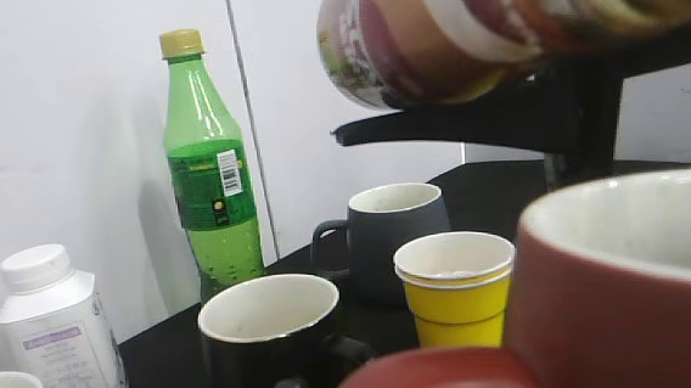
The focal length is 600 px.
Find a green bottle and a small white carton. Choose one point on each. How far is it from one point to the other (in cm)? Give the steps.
Green bottle: pixel (207, 174), depth: about 44.4 cm
Small white carton: pixel (61, 338), depth: about 36.3 cm
Offset across the image: about 13.3 cm
Depth offset = 44.4 - 36.3 = 8.1 cm
Distance = sqrt(offset across the image^2 + depth offset^2) = sqrt(13.3^2 + 8.1^2) = 15.6 cm
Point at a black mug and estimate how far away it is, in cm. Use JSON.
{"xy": [275, 344], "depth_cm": 30.0}
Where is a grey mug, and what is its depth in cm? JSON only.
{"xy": [389, 235], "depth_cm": 46.4}
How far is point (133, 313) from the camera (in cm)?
51.7
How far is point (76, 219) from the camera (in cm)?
47.6
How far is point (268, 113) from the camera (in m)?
0.608
